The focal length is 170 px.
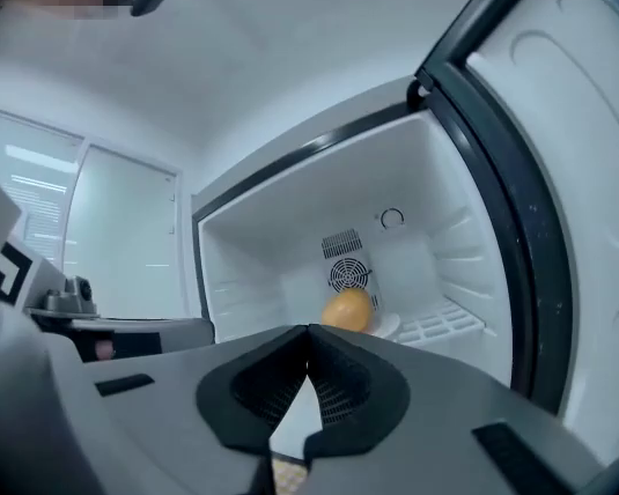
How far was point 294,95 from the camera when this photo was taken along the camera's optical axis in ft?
3.992

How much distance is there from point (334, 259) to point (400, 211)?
0.178 m

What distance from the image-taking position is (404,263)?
329 millimetres

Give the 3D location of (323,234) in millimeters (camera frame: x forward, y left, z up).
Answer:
(408, -33, 31)

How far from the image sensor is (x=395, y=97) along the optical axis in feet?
3.301

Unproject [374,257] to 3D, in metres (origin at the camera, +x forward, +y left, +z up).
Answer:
(0.357, -0.137, -0.021)

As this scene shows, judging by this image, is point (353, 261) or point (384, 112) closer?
point (384, 112)

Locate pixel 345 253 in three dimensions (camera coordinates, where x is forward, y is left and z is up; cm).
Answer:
(38.4, -8.0, -1.4)

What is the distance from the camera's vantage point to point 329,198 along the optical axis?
29.1 cm

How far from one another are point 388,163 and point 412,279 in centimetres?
23.2

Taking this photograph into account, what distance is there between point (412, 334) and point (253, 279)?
0.311 metres

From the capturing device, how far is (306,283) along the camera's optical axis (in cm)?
42.2

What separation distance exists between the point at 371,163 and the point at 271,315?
1.177 ft

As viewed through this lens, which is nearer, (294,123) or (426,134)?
(426,134)

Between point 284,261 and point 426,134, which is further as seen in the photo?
point 284,261

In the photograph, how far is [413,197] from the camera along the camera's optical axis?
298 millimetres

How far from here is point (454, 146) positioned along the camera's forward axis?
12.7 centimetres

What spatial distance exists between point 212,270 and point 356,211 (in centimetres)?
31.0

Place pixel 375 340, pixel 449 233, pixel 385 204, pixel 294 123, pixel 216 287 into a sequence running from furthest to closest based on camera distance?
pixel 294 123, pixel 385 204, pixel 216 287, pixel 449 233, pixel 375 340

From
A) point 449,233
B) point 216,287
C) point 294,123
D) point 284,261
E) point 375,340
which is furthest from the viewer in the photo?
point 294,123

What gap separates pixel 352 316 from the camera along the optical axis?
22.5 centimetres

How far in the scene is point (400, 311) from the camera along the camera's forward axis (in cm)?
32.5

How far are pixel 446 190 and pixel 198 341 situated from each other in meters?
0.295
